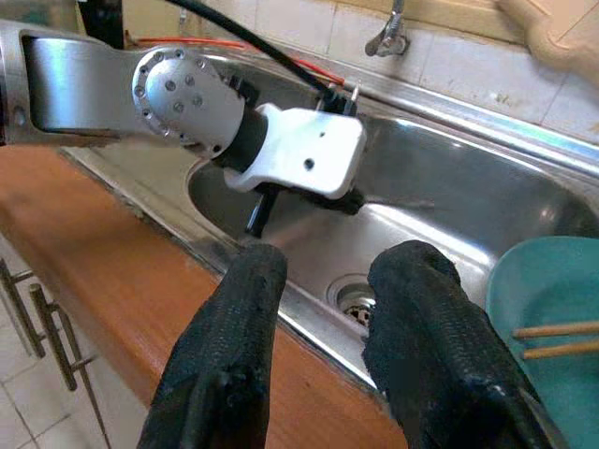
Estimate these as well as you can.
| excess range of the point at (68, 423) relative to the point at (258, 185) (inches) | 24 |
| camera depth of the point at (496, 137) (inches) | 21 |
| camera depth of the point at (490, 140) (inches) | 21 |
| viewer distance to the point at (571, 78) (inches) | 19 |
